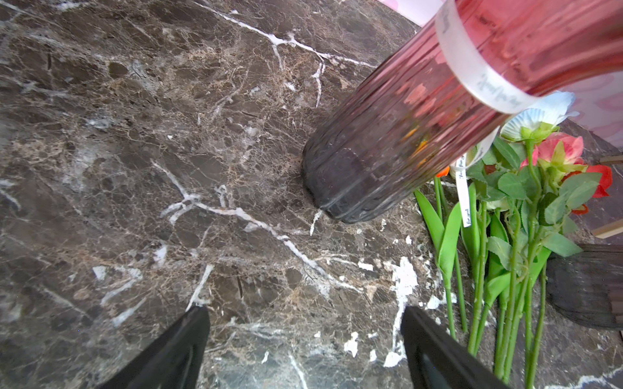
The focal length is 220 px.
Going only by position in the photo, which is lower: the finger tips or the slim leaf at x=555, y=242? The finger tips are lower in the photo.
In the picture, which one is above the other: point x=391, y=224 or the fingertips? In the picture, point x=391, y=224 is above the fingertips.
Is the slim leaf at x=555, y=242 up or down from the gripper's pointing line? It's down.
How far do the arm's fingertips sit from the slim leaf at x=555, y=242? 0.393 meters, roughly.
